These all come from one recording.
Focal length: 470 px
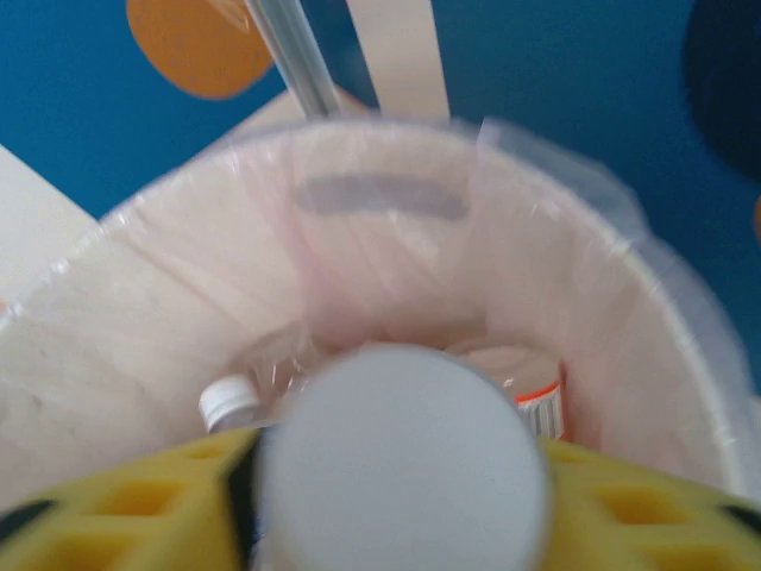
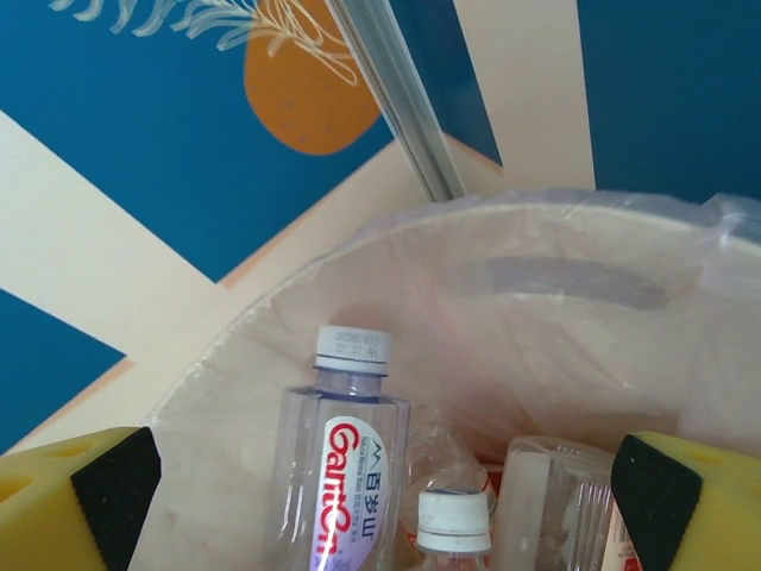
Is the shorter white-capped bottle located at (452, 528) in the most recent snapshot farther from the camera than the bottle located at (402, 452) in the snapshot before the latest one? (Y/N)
Y
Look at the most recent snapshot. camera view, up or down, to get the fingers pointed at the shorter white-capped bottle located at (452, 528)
Down
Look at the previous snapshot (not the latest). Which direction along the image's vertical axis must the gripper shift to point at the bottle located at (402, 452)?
Up
